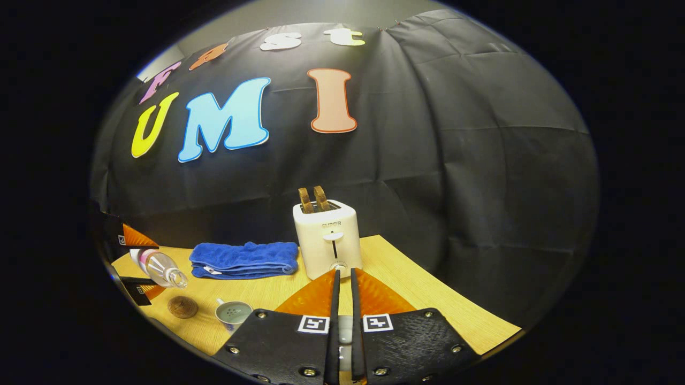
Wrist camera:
Based on this photo, what's the distance between the point at column 346, row 164 and the point at column 367, row 118?
A. 477 mm B. 47 mm C. 102 mm D. 221 mm
D.
The point at column 228, row 278 and the point at column 346, row 164: which one is nearer to the camera?
A. the point at column 228, row 278 B. the point at column 346, row 164
A.
Now find how far the point at column 309, row 107 is from the point at column 347, row 71.
A. 1060 mm B. 136 mm C. 535 mm D. 270 mm
D.
Estimate how far from the lens the point at column 347, row 71 is.
A. 2026 mm B. 523 mm C. 1029 mm
B.
Compute the depth of the point at column 375, row 171 in camera coordinates.
A. 310 mm B. 85 mm C. 591 mm D. 163 mm
C.
Which of the point at column 255, row 110 and the point at column 367, row 118 is the camera farther from?
A. the point at column 255, row 110 B. the point at column 367, row 118
B.
Say the depth of the point at column 309, row 107.
A. 326 mm B. 212 mm C. 502 mm
C.
In three-dimensional space, how far apart are the point at column 375, row 171 and the point at column 228, row 278?
A. 181 mm B. 591 mm C. 398 mm D. 268 mm
B.
